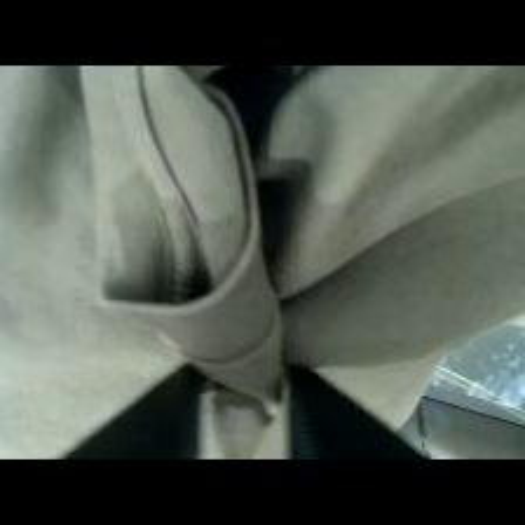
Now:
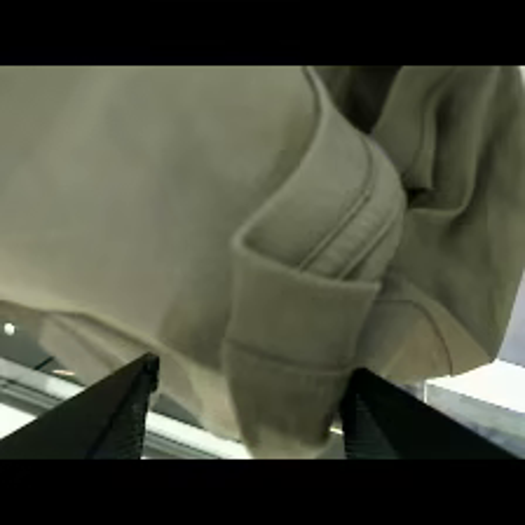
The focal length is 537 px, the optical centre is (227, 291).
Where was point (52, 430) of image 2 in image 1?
on the gripper
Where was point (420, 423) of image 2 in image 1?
on the gripper
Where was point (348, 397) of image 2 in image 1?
on the gripper
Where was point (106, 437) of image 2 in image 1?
on the gripper
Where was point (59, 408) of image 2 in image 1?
on the gripper
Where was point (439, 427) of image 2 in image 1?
on the gripper
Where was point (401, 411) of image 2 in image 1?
on the gripper
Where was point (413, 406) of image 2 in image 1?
on the gripper
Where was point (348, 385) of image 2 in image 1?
on the gripper
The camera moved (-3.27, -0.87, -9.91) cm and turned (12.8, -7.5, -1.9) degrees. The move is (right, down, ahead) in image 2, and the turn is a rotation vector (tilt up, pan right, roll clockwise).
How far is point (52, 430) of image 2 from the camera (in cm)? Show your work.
Same point in image 1: it moves with the camera, so can't triangulate
Depth by eye ≈ 10.9 cm
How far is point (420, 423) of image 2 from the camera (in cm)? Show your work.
Same point in image 1: it moves with the camera, so can't triangulate
Depth by eye ≈ 11.6 cm
